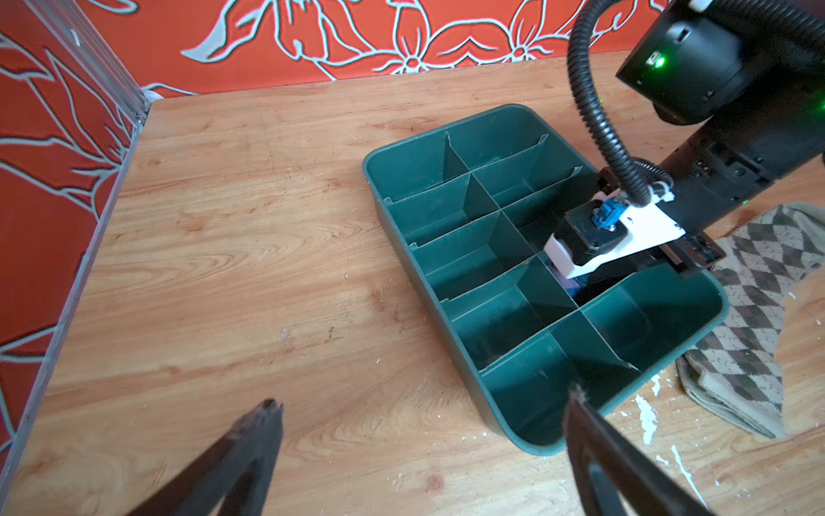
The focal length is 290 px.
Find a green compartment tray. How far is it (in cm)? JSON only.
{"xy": [477, 187], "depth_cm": 33.7}
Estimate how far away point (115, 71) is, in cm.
46.8
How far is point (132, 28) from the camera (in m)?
0.44
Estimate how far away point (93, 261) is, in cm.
34.5
